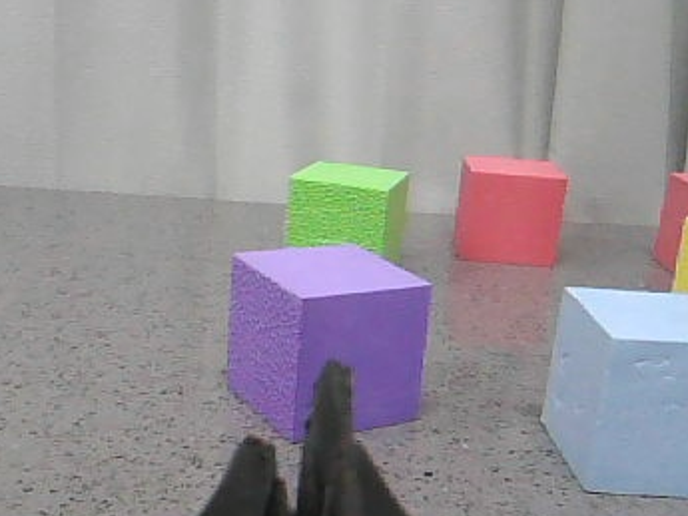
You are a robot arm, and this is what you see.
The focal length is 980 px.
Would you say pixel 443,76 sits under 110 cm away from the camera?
Yep.
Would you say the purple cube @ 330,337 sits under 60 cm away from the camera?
Yep.
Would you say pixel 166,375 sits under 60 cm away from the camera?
Yep.
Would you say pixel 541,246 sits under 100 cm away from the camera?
Yep.
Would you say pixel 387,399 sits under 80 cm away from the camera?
Yep.
